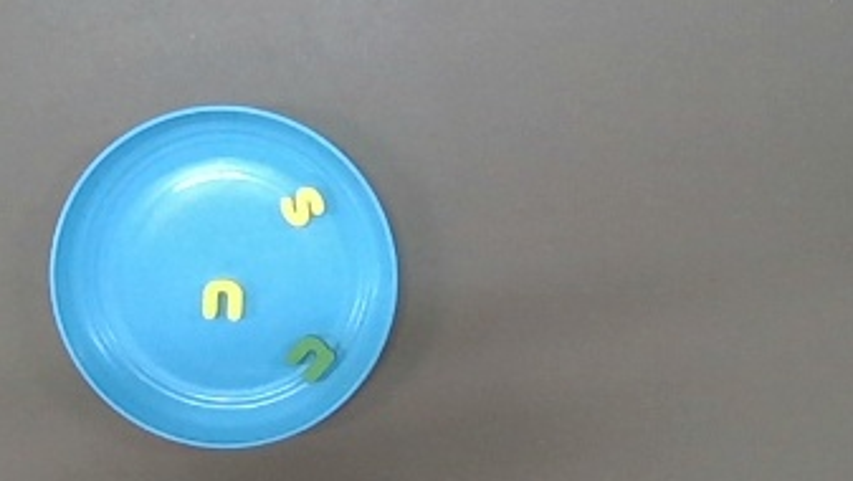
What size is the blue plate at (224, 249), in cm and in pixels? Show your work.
True span ≈ 19.8 cm
Edges: (102, 155), (345, 399)
Span in pixels = √((345 − 102)² + (399 − 155)²) = 344 px
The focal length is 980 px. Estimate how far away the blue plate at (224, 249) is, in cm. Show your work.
Depth = focal length × true span / span in pixels = 980 × 19.8 / 344 = 56.4 cm
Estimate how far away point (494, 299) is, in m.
0.584
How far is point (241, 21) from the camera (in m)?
0.566
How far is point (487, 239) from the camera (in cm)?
58.0
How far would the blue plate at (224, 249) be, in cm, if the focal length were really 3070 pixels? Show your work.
Depth = focal length × true span / span in pixels = 3070 × 19.8 / 344 = 176.7 cm
